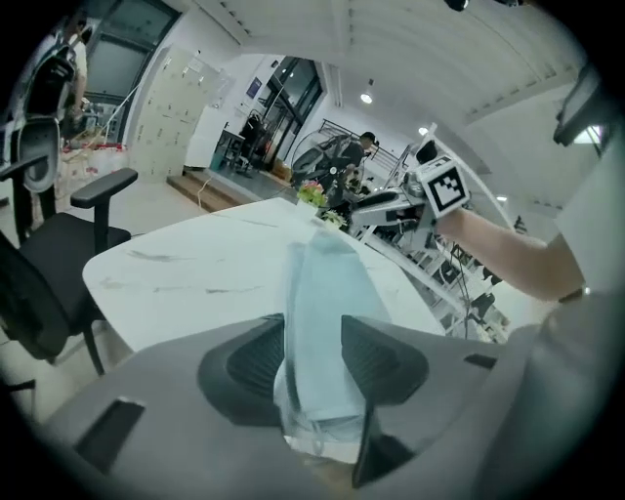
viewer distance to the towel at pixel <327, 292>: 24.4 centimeters
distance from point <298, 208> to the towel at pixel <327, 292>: 35.0 centimeters
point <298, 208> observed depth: 51.1 centimeters
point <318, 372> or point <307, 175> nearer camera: point <318, 372>
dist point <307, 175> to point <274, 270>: 129.4 centimeters
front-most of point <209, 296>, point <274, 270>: point <209, 296>
